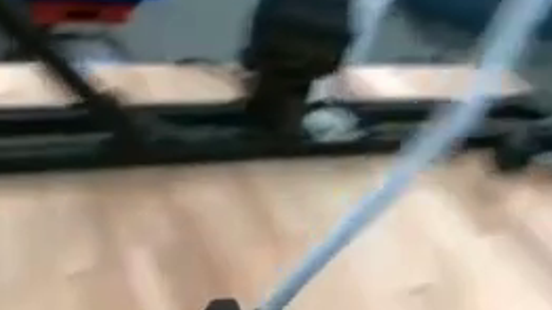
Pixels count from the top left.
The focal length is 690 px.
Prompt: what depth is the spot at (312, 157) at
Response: 0.644 m

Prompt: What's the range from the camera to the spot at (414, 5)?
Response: 2.091 m

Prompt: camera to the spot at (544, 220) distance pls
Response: 0.646 m

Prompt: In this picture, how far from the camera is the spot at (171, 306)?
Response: 0.442 m

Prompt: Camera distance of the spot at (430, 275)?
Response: 0.539 m

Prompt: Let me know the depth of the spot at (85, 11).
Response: 2.007 m

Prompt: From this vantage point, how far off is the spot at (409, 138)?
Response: 0.690 m

